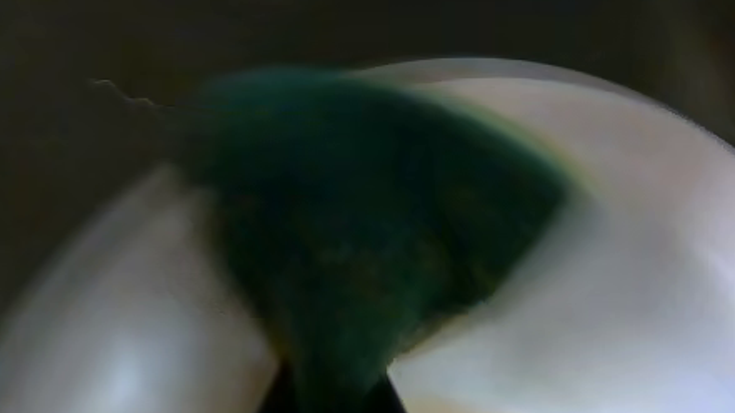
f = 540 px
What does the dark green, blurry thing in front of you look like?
A sponge or scouring pad
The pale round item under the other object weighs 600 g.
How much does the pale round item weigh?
600 g
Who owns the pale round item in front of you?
I can't tell who owns it from the photo.
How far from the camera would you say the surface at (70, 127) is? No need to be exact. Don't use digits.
Ten centimetres.
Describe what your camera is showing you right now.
A dark green, sponge-like object is close to the camera, over a pale, rounded surface that looks like a plate or dish. The background is dark, and the picture is quite blurry.
